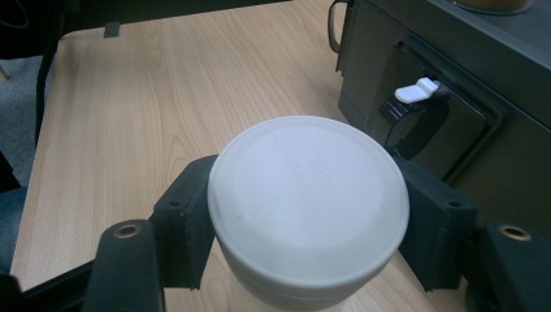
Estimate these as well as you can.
What distance separates point [365, 252] from point [345, 144] in cm?
=> about 3.5 cm
Give a pixel on the white lid, and its distance along the optical axis in cm.
=> [309, 200], 7.8 cm
Find the depth of point [326, 133]. Report lengths in cm.
=> about 9.4 cm
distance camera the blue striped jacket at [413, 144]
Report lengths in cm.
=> blue striped jacket not visible
